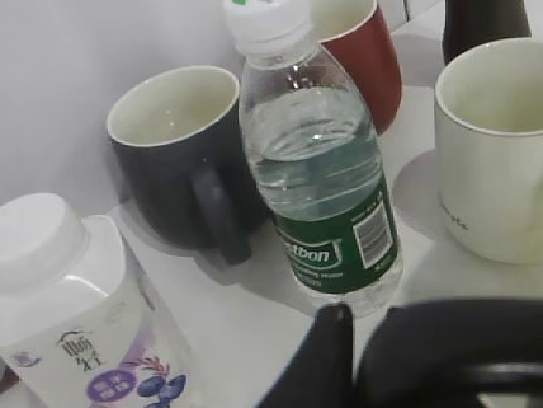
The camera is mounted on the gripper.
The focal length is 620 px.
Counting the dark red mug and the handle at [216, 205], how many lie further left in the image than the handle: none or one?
none

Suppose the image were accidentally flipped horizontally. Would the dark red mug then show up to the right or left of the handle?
left

